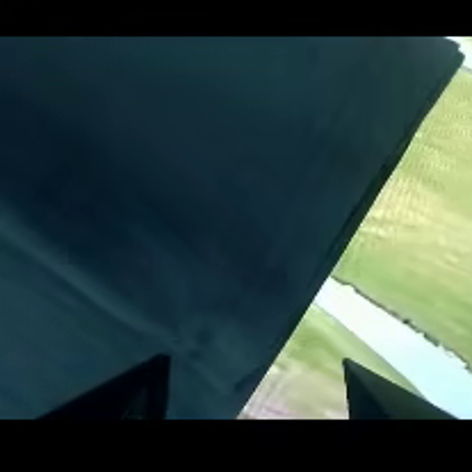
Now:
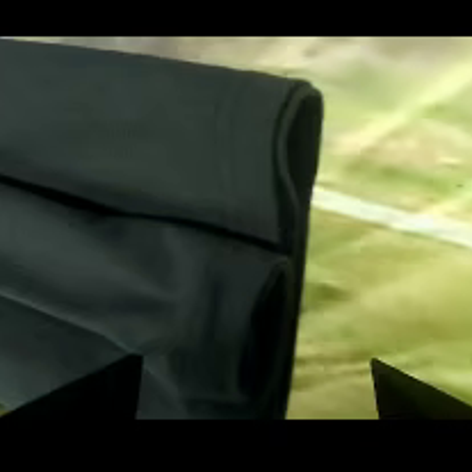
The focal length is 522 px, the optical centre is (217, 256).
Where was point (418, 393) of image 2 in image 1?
on the gripper
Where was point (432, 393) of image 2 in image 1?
on the gripper
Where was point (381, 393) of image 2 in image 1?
on the gripper
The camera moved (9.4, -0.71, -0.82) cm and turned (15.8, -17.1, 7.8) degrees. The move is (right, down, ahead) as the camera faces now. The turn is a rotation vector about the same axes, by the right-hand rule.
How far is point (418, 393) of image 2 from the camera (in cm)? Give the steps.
Same point in image 1: it moves with the camera, so can't triangulate
Depth ≈ 13.0 cm
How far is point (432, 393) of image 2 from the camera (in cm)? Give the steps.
Same point in image 1: it moves with the camera, so can't triangulate
Depth ≈ 13.0 cm
